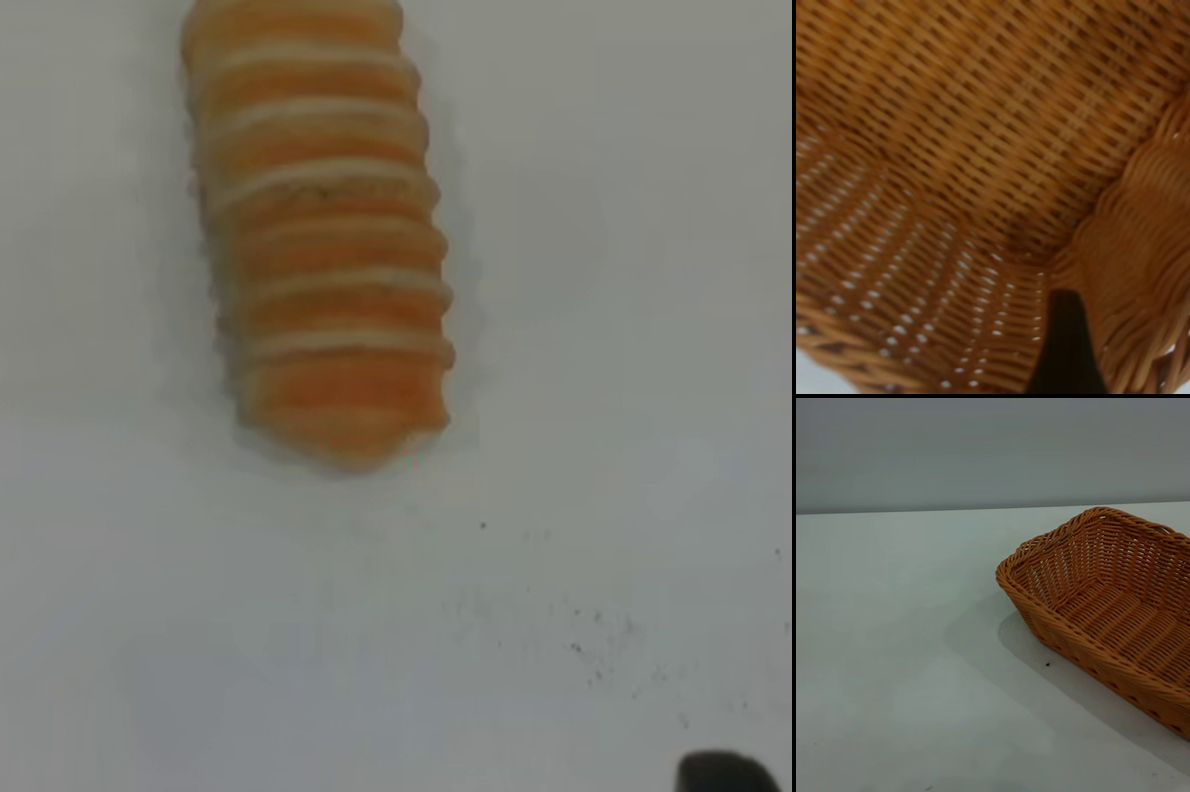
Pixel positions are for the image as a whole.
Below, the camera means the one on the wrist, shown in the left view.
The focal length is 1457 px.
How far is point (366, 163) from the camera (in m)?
0.35
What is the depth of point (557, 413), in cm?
39.2
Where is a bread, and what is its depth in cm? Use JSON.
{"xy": [316, 206], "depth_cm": 34.1}
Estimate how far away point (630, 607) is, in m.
0.38
